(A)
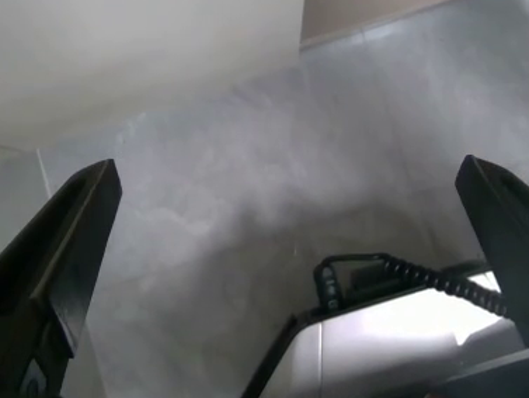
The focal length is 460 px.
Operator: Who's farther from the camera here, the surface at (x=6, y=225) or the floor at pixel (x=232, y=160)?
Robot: the floor at pixel (x=232, y=160)
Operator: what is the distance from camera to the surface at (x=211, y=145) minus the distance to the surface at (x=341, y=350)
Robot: ~246 mm
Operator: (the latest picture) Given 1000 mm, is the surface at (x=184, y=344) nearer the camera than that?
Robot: yes
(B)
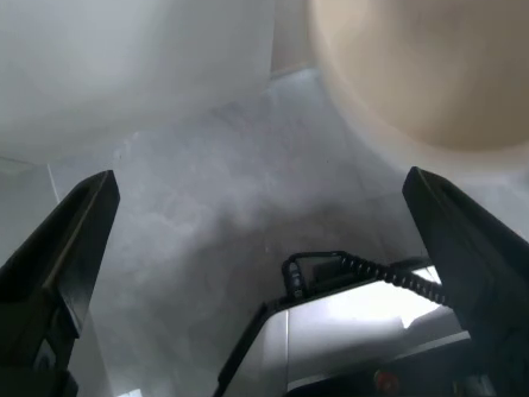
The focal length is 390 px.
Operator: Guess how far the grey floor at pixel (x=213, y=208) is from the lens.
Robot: ~721 mm
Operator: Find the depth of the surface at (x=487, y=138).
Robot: ~216 mm
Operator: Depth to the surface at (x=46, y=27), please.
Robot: ~281 mm
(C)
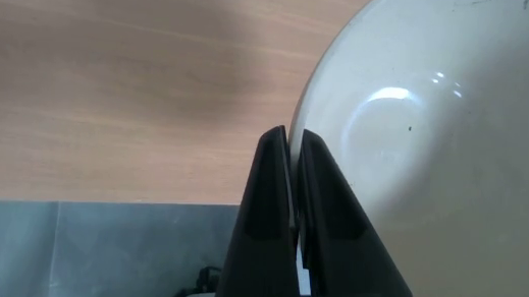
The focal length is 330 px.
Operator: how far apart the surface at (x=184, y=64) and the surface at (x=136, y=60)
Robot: ~40 mm
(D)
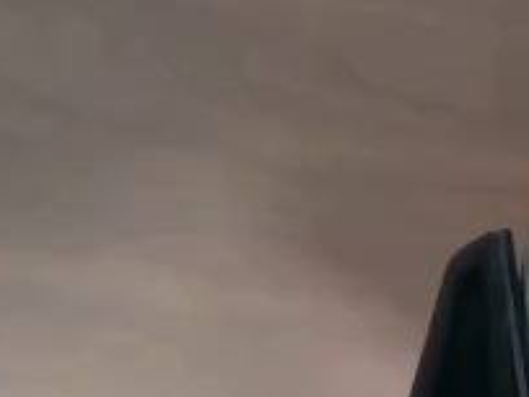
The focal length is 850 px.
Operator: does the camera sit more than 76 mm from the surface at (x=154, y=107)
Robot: yes
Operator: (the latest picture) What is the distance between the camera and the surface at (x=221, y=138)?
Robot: ~186 mm
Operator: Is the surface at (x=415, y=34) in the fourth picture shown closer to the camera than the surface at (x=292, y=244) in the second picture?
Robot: yes
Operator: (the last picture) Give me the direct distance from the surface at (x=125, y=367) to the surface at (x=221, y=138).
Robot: ~51 mm
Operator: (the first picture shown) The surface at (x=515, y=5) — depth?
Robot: ~735 mm
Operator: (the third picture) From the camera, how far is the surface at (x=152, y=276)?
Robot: ~939 mm
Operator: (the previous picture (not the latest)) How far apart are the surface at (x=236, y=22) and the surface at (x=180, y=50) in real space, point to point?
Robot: ~61 mm
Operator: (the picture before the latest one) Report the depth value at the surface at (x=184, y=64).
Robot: ~296 mm
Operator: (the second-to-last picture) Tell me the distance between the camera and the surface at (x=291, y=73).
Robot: ~332 mm
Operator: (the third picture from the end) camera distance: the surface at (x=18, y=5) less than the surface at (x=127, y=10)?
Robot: yes
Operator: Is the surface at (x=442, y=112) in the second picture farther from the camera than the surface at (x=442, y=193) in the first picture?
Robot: no
